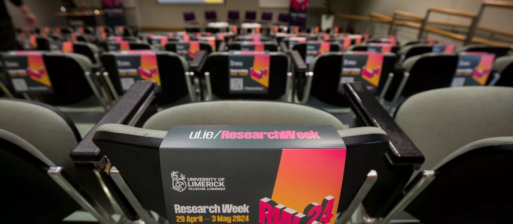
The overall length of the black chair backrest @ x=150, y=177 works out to 40.3 centimeters.
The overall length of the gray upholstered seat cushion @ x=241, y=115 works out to 42.4 centimeters.
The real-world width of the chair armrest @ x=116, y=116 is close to 6.5 centimeters.
